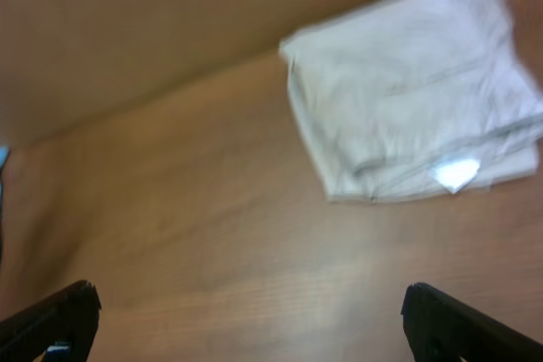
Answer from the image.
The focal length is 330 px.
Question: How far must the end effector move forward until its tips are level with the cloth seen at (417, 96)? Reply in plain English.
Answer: To be level with the cloth seen at (417, 96), the gripper must still advance 35.8 cm.

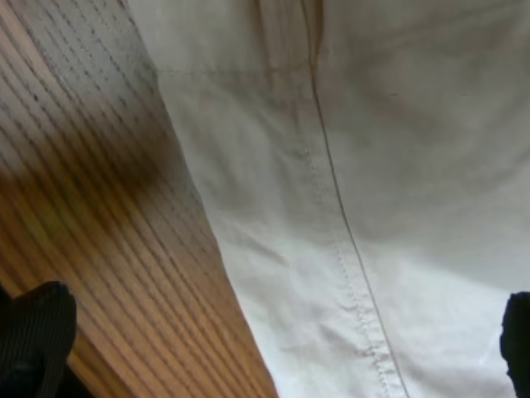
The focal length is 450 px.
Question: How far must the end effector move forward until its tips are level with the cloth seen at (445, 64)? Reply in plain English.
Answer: To be level with the cloth seen at (445, 64), the gripper must still advance 6.2 cm.

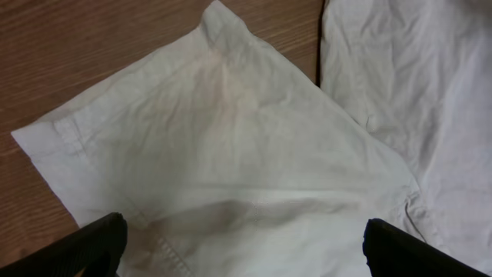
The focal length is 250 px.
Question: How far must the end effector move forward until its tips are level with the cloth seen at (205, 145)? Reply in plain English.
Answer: To be level with the cloth seen at (205, 145), the gripper must still advance 17.2 cm.

